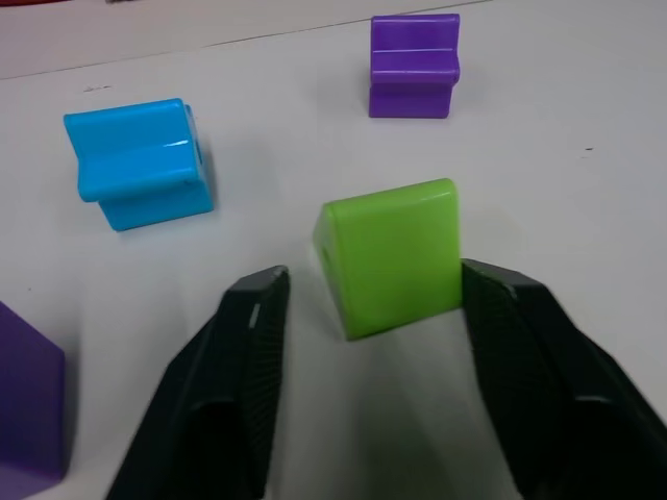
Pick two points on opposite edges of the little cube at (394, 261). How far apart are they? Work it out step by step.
True size ≈ 3.2 cm
Opposite edges: (380, 192), (408, 324)
Apparent size = √((408 - 380)² + (324 - 192)²) = 135 px
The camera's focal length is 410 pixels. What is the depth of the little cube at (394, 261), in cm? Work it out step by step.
Distance from the camera = focal length · true size / apparent size = 410 · 3.2 / 135 = 9.7 cm
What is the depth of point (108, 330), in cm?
9.8
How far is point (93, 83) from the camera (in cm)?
17.9
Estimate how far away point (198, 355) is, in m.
0.070
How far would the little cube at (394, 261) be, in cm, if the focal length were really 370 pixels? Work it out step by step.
Distance from the camera = focal length · true size / apparent size = 370 · 3.2 / 135 = 8.8 cm
